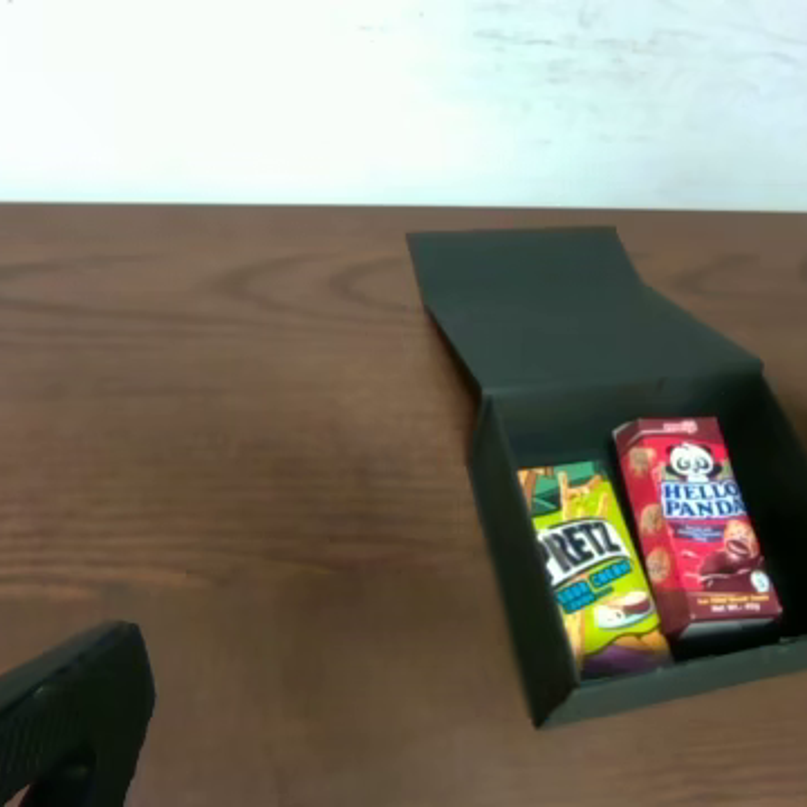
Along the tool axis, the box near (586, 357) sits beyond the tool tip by 394mm.
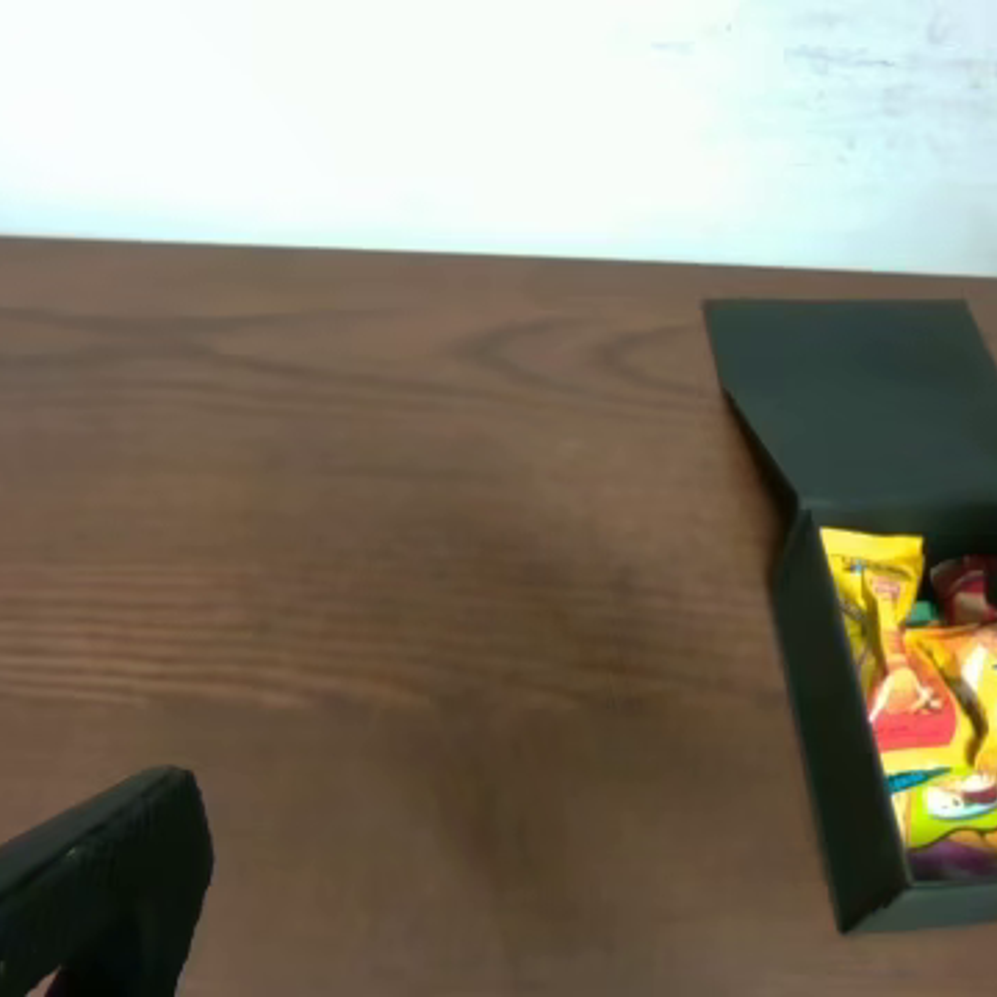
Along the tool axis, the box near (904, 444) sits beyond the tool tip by 399mm.
